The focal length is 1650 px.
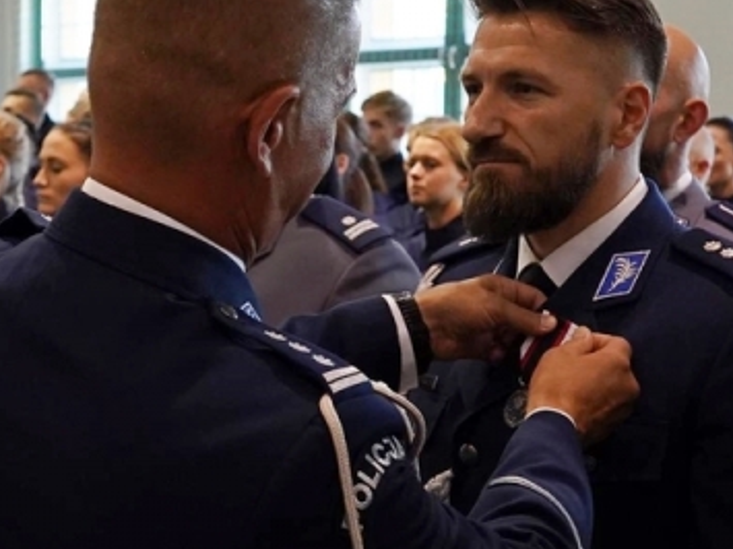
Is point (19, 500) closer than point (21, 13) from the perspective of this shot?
Yes

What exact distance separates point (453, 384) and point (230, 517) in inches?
30.3

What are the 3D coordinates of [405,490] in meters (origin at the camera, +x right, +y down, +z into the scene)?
(0.03, 0.17, 1.28)

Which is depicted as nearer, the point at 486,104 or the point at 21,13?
the point at 486,104

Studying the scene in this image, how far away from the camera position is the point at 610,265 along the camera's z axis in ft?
6.22

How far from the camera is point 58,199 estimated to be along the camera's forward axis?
3789 millimetres

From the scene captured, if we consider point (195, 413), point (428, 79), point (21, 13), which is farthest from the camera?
point (21, 13)

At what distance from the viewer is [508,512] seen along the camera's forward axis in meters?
1.42

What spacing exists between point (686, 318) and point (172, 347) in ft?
2.36

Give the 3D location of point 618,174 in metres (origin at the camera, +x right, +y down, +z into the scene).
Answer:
(0.29, -0.12, 1.96)

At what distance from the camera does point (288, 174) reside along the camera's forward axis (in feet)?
4.46

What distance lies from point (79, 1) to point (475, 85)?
1014 centimetres

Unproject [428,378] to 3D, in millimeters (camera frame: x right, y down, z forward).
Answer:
(74, 127, 2022)

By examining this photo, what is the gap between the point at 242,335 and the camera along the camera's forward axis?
1.30 metres

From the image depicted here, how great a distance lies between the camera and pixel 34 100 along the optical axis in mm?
6895

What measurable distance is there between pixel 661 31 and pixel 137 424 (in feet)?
3.27

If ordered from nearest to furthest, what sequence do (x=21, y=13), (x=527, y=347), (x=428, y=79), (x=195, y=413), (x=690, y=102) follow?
1. (x=195, y=413)
2. (x=527, y=347)
3. (x=690, y=102)
4. (x=428, y=79)
5. (x=21, y=13)

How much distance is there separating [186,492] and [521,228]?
2.63 ft

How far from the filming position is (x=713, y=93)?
716 cm

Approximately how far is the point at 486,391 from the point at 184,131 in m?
0.68

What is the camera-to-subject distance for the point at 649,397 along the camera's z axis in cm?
177

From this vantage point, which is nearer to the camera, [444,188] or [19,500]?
[19,500]

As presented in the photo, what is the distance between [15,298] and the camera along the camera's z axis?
134cm
